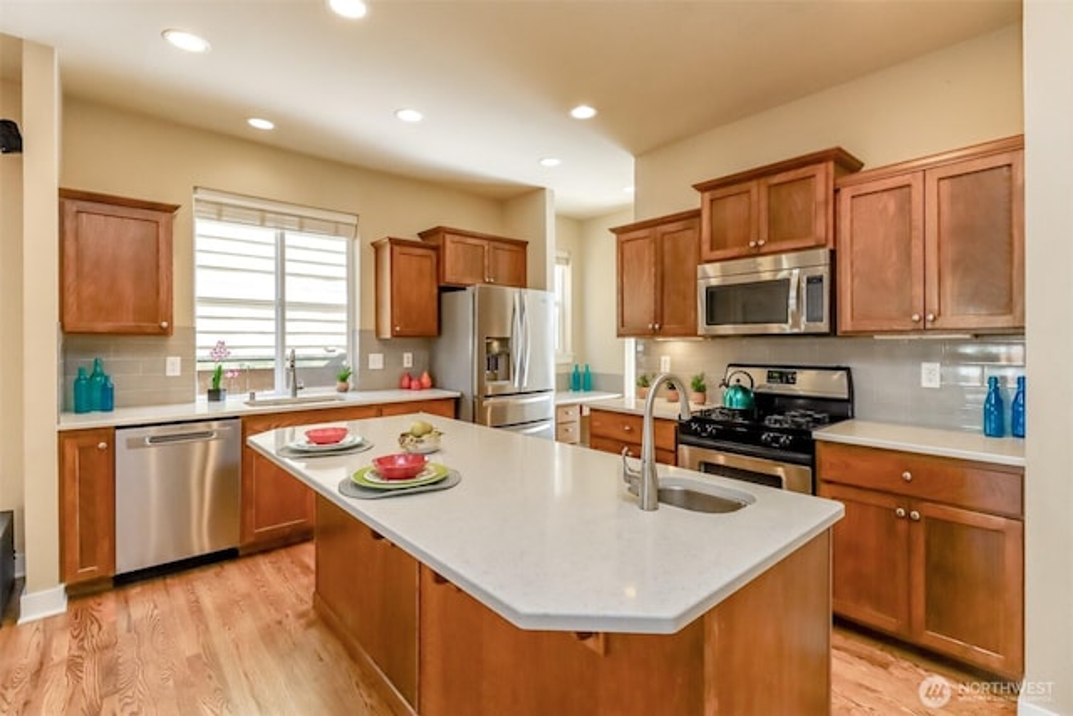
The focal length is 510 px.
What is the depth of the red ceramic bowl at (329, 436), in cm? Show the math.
Edges: (305, 437), (348, 432)
True span ≈ 17.7 cm
Apparent span = √((348 − 305)² + (437 − 432)²) = 43 px
Distance from the camera = focal length × true span ÷ apparent span = 510 × 17.7 ÷ 43 = 209.9 cm
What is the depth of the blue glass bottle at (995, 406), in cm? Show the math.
Edges: (994, 375), (994, 437)
True span ≈ 27.1 cm
Apparent span = 437 − 375 = 62 px
Distance from the camera = focal length × true span ÷ apparent span = 510 × 27.1 ÷ 62 = 222.9 cm
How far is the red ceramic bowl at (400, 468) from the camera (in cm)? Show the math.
Edges: (373, 466), (427, 462)
True span ≈ 16.6 cm
Apparent span = √((427 − 373)² + (466 − 462)²) = 54 px
Distance from the camera = focal length × true span ÷ apparent span = 510 × 16.6 ÷ 54 = 156.8 cm
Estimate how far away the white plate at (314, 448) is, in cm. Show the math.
Edges: (286, 447), (364, 440)
True span ≈ 30.7 cm
Apparent span = √((364 − 286)² + (447 − 440)²) = 78 px
Distance from the camera = focal length × true span ÷ apparent span = 510 × 30.7 ÷ 78 = 200.7 cm
